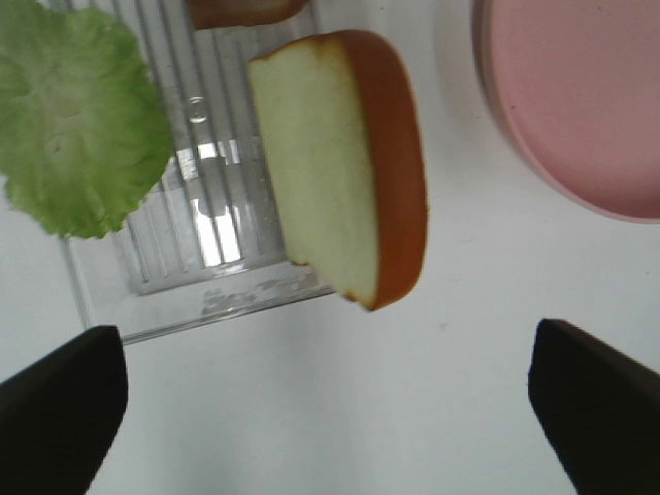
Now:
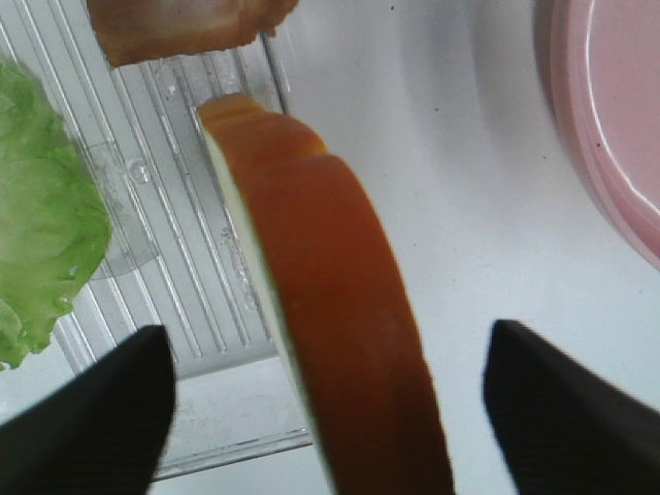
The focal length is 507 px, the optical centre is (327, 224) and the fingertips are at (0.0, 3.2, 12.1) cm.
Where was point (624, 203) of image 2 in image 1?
[534, 150]
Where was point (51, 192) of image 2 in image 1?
[133, 118]
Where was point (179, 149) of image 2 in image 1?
[228, 95]
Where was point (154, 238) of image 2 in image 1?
[200, 162]
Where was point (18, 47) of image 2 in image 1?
[125, 13]
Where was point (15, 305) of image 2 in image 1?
[102, 196]
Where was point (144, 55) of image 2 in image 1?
[217, 22]
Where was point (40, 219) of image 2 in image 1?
[124, 137]
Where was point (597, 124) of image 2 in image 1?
[511, 88]
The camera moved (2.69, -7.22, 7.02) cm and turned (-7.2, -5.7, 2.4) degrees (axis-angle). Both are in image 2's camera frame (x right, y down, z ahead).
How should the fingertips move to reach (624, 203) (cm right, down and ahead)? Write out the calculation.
In image 1: (534, 150)
Lens distortion: small
Corrected for the turn = (534, 150) rotated by (7.2, 5.7, -2.4) degrees = (598, 68)
Disparity in y = 68 - 203 = -135 px
Pixels from centre = 68 - 224 = -156 px
Depth = (focal length * move down - pixels from centre * move ahead) / disparity = (507 * (-7.22) - (-156) * 7.02) / (-135) = (-3660.54 - (-1095.12)) / (-135) = -2565.42 / (-135) = 19.0 cm
Right of the camera = (x - centre x) * depth / focal length = (624 - 327) * 19.0 / 507 = 11.1 cm
Down from the camera = (y - centre y) * depth / focal length = (203 - 224) * 19.0 / 507 = -0.8 cm
From the fingertips = (right, down, depth) - fingertips = (11.1, -0.8, 19.0) - (0.0, 3.2, 12.1) = (11.1, -4.0, 6.9) cm
If I closed now, would that point be between the fingertips? no
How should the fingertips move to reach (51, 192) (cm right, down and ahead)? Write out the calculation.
In image 1: (133, 118)
Lens distortion: small
Corrected for the turn = (133, 118) rotated by (7.2, 5.7, -2.4) degrees = (178, 61)
Disparity in y = 61 - 192 = -131 px
Pixels from centre = 61 - 224 = -163 px
Depth = (focal length * move down - pixels from centre * move ahead) / disparity = (507 * (-7.22) - (-163) * 7.02) / (-131) = (-3660.54 - (-1144.26)) / (-131) = -2516.28 / (-131) = 19.2 cm
Right of the camera = (x - centre x) * depth / focal length = (51 - 327) * 19.2 / 507 = -10.5 cm
Down from the camera = (y - centre y) * depth / focal length = (192 - 224) * 19.2 / 507 = -1.2 cm
From the fingertips = (right, down, depth) - fingertips = (-10.5, -1.2, 19.2) - (0.0, 3.2, 12.1) = (-10.5, -4.4, 7.1) cm
If I closed now, would that point be between the fingertips? no
